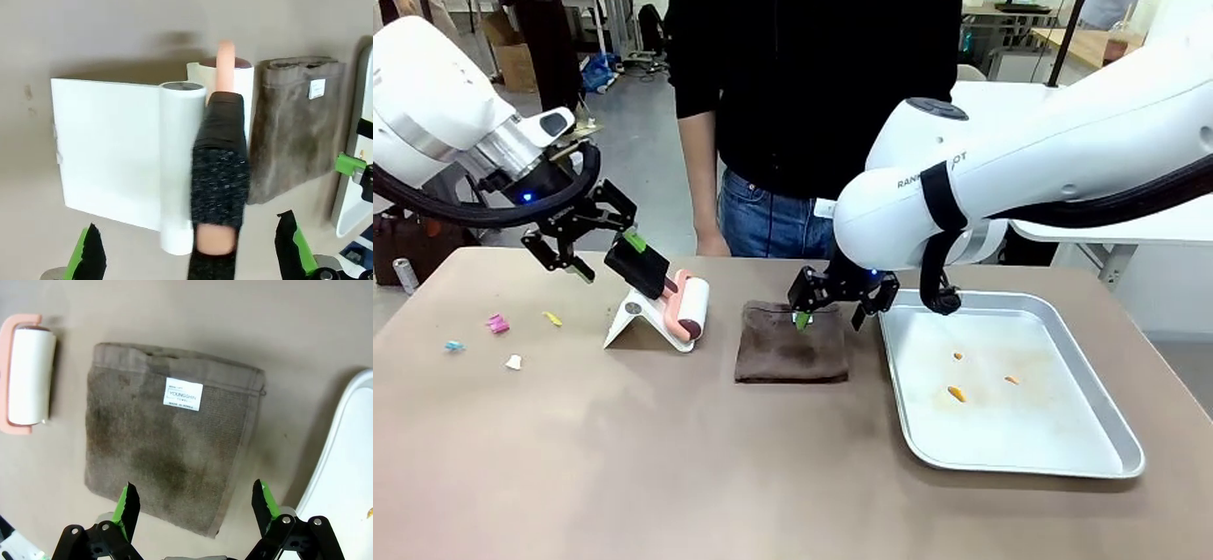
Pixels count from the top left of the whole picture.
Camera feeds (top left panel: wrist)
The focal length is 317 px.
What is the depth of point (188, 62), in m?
0.266
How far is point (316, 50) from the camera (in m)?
0.357
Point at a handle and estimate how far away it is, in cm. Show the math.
Position in the image: (219, 175)
Endpoints: (190, 172), (248, 175)
Size in pixels = √((248 − 190)² + (175 − 172)²) = 58 px
Actual size ≈ 2.0 cm
Depth = focal length × actual size / size in pixels = 317 × 2.0 / 58 = 10.9 cm
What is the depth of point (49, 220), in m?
0.241
